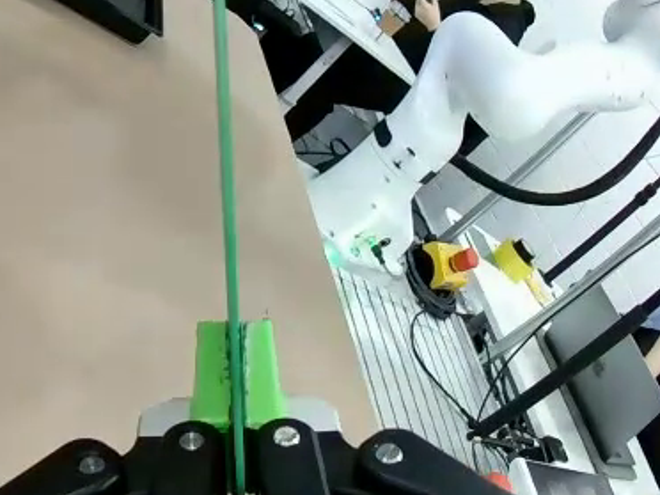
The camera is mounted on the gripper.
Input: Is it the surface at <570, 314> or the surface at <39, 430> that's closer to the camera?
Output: The surface at <39, 430>.
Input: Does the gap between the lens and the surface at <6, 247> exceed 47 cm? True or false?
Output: False.
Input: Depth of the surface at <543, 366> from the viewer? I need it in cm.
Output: 117.8 cm.
